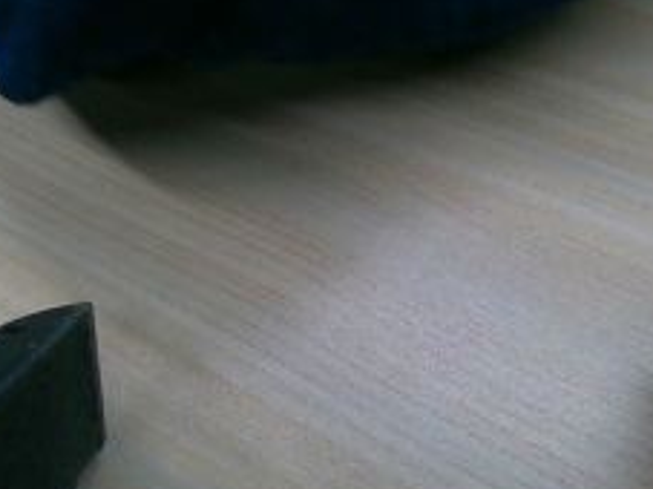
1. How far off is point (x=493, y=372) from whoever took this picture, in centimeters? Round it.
roughly 10 centimeters
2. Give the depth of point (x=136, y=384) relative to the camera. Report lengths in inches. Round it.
roughly 4 inches
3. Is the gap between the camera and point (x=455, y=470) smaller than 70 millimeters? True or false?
false
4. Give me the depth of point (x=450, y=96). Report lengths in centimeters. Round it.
roughly 13 centimeters
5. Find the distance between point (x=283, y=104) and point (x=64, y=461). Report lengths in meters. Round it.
roughly 0.08 meters
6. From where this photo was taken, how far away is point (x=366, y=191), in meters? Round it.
roughly 0.12 meters
